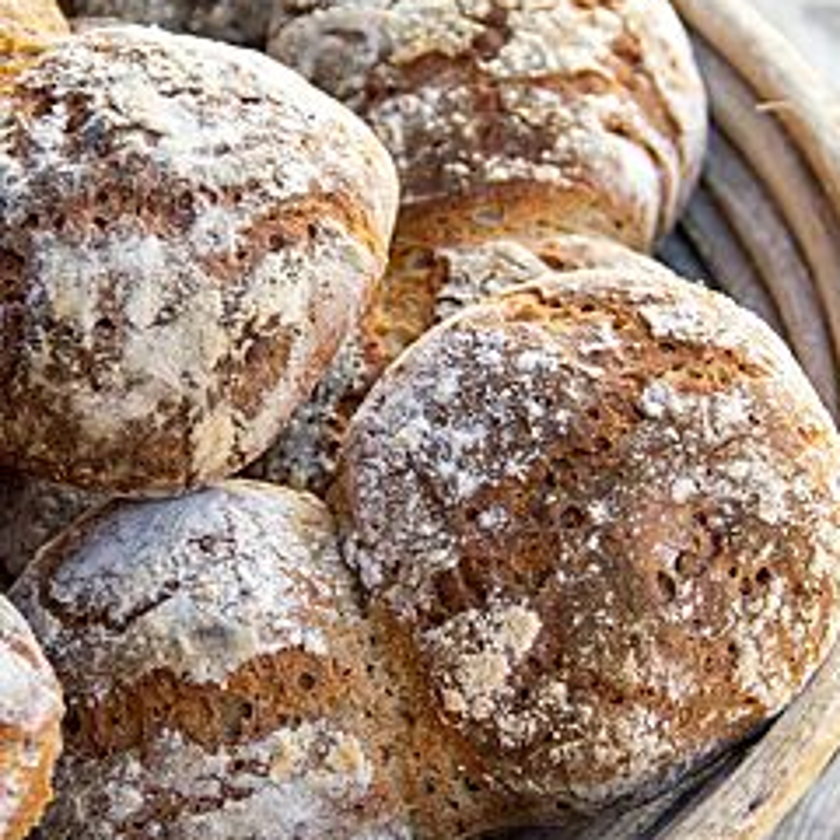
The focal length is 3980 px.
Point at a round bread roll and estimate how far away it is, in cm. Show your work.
Pixel: (600, 530)
Endpoints: (558, 278), (642, 789)
Apparent size = √((642 - 558)² + (789 - 278)²) = 518 px
Real size ≈ 9.5 cm
Depth = focal length · real size / apparent size = 3980 · 9.5 / 518 = 73.0 cm
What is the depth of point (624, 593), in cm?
72.2
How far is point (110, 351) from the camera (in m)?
0.723
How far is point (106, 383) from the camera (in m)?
0.724
